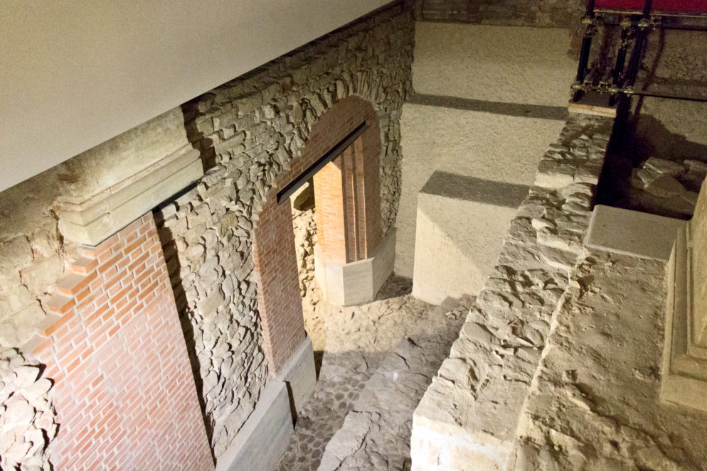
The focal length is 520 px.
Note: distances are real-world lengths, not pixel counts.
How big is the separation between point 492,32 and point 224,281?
448 centimetres

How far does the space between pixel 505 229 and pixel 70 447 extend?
474cm

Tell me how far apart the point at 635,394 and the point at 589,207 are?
1.92m

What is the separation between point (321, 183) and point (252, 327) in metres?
2.53

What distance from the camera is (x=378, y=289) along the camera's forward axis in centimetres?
771

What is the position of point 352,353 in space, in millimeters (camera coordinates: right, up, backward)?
(-14, -1499, -6591)

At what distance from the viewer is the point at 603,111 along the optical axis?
4981 millimetres

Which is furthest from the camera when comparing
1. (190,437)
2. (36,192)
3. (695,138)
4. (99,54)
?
(695,138)

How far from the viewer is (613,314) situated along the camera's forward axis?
2478 mm

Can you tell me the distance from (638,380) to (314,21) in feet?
10.3

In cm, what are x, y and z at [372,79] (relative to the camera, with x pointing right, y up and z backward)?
(22, 180, -595)

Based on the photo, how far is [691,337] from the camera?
1977 millimetres

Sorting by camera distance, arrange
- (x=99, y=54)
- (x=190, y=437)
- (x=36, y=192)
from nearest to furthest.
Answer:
1. (x=99, y=54)
2. (x=36, y=192)
3. (x=190, y=437)

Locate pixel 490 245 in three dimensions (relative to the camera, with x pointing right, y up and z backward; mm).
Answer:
(1645, -119, -6216)

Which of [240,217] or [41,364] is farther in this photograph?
[240,217]

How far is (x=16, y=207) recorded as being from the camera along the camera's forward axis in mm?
2507

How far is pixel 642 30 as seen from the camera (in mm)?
4714

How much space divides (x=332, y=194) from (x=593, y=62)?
3401mm

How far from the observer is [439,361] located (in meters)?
5.41

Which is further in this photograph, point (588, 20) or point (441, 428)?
point (588, 20)

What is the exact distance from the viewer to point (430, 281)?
271 inches

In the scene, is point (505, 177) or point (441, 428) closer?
point (441, 428)

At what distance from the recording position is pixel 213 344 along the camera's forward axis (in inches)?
164
